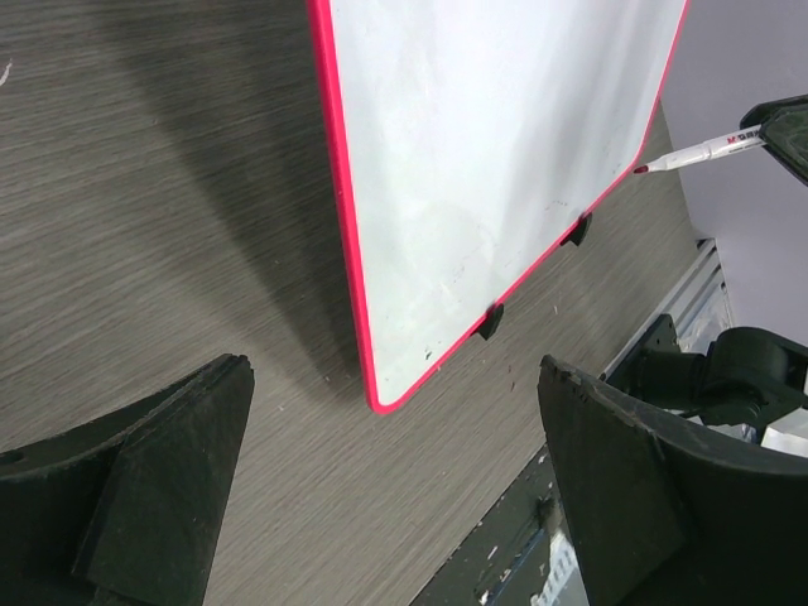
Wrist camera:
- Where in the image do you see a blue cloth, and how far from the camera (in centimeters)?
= can't see any blue cloth
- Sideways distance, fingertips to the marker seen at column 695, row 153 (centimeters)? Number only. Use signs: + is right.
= +15.3
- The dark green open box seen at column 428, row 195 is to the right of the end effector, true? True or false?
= dark green open box not found
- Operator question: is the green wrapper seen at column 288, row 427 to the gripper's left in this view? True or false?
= no green wrapper in view
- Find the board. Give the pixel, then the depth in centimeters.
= column 493, row 164, 27.7cm
